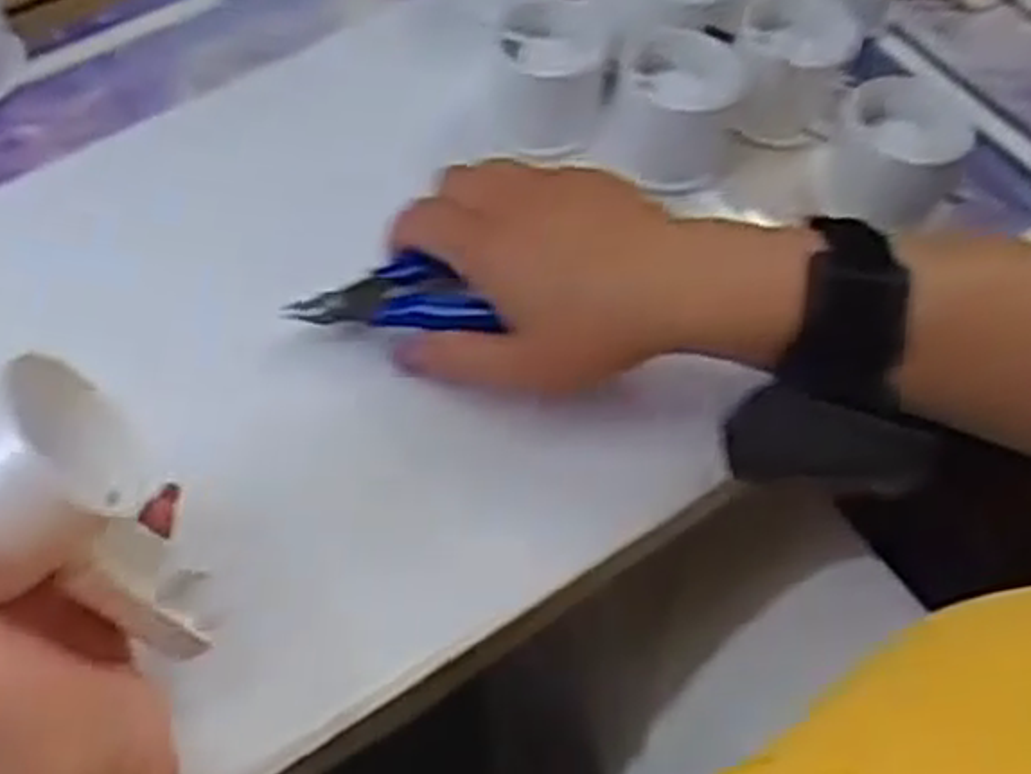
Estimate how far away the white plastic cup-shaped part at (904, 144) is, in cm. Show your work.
Edge pixels: (925, 78), (869, 224)
Real size ≈ 6.9 cm
Size in pixels = √((925 - 869)² + (224 - 78)²) = 156 px
Focal length ≈ 1280 px
Distance from the camera = focal length × real size / size in pixels = 1280 × 6.9 / 156 = 56.6 cm
